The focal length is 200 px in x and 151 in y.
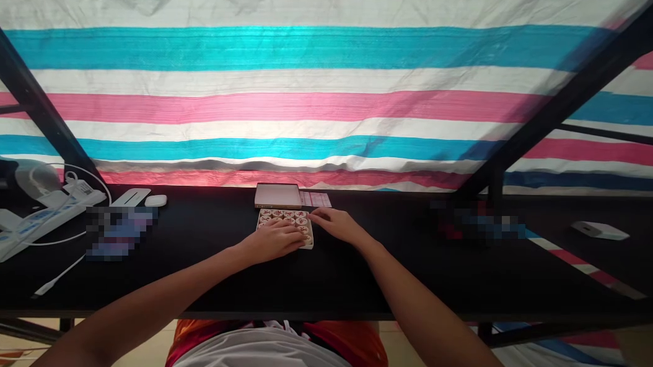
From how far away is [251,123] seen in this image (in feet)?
1.39

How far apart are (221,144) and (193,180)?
8.01 inches

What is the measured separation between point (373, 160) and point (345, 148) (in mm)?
85

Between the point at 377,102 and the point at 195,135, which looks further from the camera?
the point at 377,102

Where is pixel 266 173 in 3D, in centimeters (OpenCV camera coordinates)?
(-17.1, -3.8, 55.1)

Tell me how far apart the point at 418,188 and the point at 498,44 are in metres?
0.47

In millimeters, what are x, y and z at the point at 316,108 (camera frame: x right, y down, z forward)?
(-24, -219, 447)

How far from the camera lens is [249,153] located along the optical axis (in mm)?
481

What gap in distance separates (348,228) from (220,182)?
0.39 m

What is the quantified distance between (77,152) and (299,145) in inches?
22.74

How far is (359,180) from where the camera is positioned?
655 millimetres

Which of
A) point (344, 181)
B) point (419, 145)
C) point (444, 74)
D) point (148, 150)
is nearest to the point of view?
point (148, 150)

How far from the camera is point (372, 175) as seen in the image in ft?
2.13

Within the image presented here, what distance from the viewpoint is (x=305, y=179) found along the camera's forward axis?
1.942 ft

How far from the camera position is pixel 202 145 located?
42.0cm

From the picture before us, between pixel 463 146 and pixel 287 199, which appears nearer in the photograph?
pixel 287 199

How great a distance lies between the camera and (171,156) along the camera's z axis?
42.0 centimetres

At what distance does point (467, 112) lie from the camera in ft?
1.77

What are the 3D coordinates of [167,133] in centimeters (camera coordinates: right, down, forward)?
(-35.2, -15.3, 36.0)

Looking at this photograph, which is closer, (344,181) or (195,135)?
(195,135)

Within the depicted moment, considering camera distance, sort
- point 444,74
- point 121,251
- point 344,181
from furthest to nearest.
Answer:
point 344,181
point 444,74
point 121,251

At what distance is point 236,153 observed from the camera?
0.47 meters

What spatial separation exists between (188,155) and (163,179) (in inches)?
6.51
